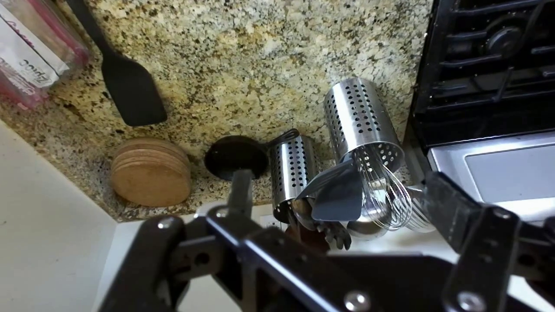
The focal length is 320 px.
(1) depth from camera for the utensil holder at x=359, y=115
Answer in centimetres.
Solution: About 57.8cm
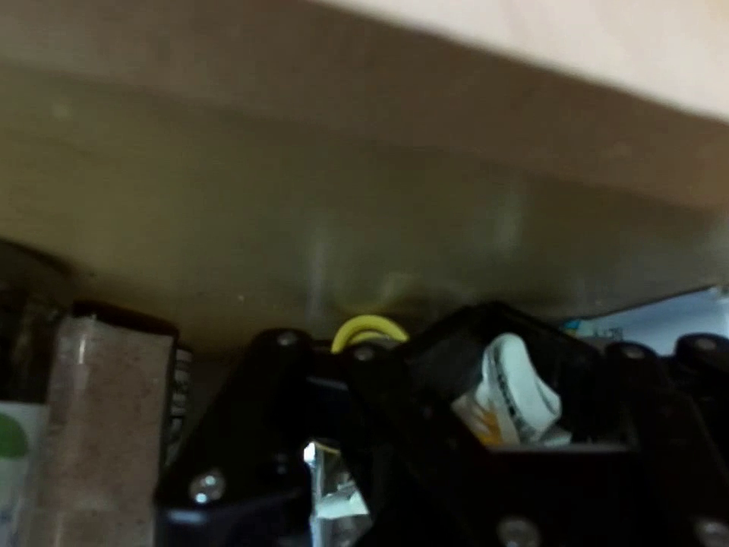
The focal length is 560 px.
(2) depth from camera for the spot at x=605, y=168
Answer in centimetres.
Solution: About 6.5cm
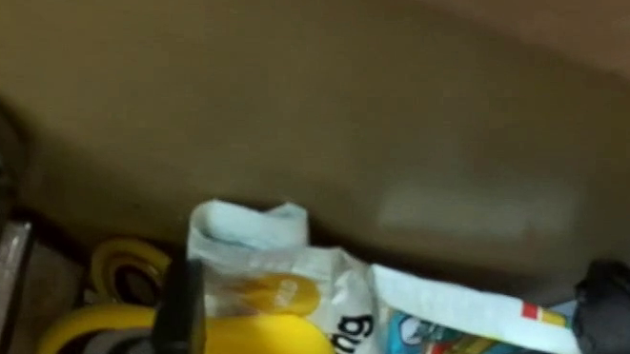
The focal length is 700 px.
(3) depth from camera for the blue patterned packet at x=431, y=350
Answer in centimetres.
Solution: About 18.0cm
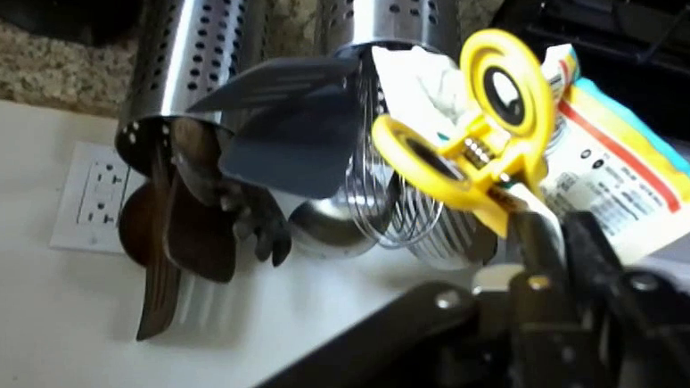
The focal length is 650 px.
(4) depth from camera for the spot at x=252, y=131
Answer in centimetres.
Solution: About 45.0cm
